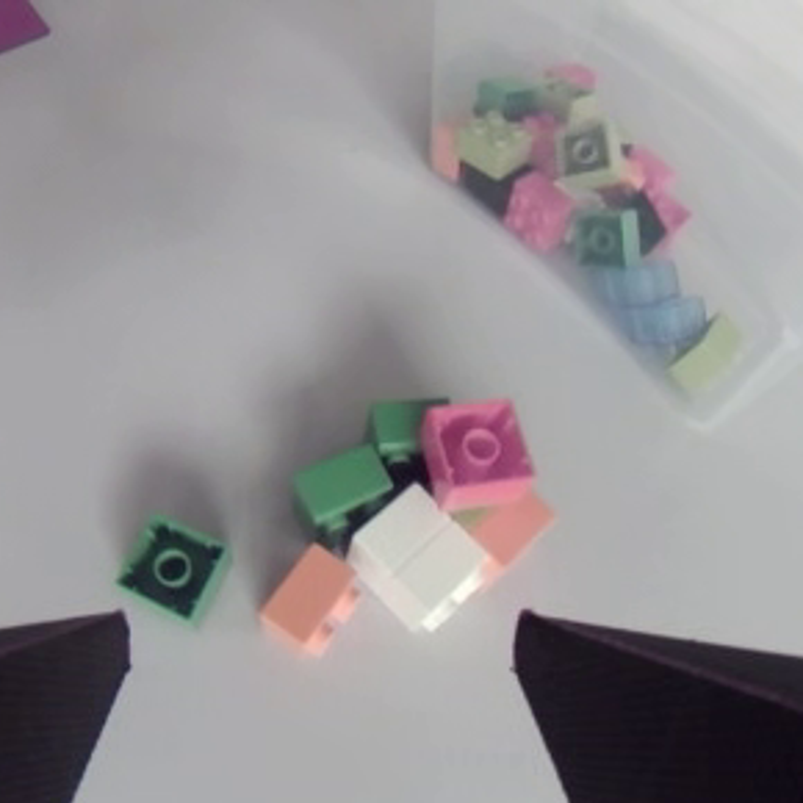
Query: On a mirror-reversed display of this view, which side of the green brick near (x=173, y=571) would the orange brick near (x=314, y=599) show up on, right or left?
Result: left
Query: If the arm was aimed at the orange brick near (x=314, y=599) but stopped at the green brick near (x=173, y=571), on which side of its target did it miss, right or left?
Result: left
